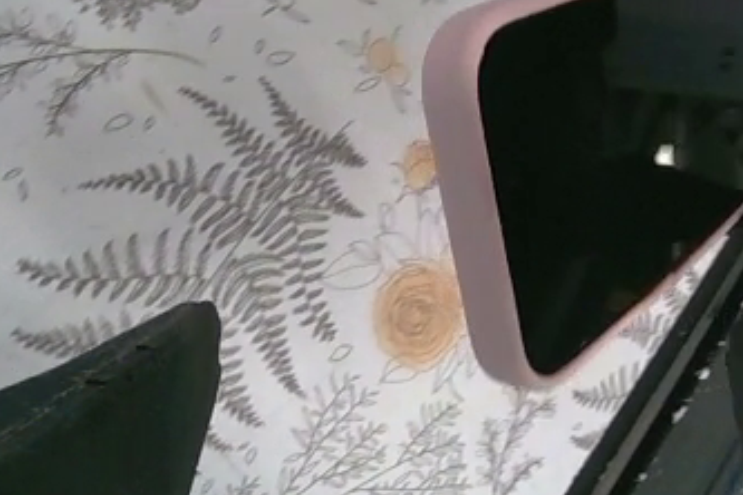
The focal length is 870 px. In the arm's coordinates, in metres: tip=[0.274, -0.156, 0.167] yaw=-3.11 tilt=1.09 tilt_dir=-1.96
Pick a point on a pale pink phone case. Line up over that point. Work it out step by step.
Pale pink phone case: pixel (456, 170)
Where the gripper would land: (163, 303)
Gap right in the picture ≈ -0.004 m
Gap up in the picture ≈ 0.027 m
Picture right, in the arm's axes = (cos(yaw), sin(yaw)) = (cos(-3.11), sin(-3.11)) = (-1.000, -0.032)
Picture up, in the arm's axes = (-sin(yaw), cos(yaw)) = (0.032, -1.000)
Move = gap right * picture right + gap up * picture up = -0.004 * (-1.000, -0.032) + 0.027 * (0.032, -1.000) = (0.005, -0.027) m
New position = tip + move = (0.274, -0.156) + (0.005, -0.027) = (0.279, -0.183) m
Length of the move = sqrt(0.005^2 + (-0.027)^2) = 0.027 m
Lined up before the move (within 0.02 m)? 0.027 >= 0.02, so no
